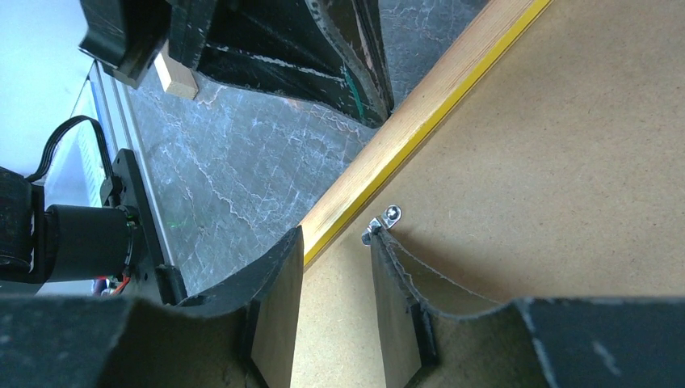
Could you check if the surface at (611, 225) is closer to the camera than 5.7 cm? (yes/no)
no
whether the surface at (374, 356) is farther from the viewer than the surface at (645, 263)
(yes/no)
yes
what depth is the surface at (245, 235) at
I'd estimate 23.1 cm.
What's the range from the camera to the surface at (279, 137)?
About 22.0 cm from the camera.
Farther one, the surface at (586, 262) or the surface at (463, 264)?
The surface at (463, 264) sits farther back.
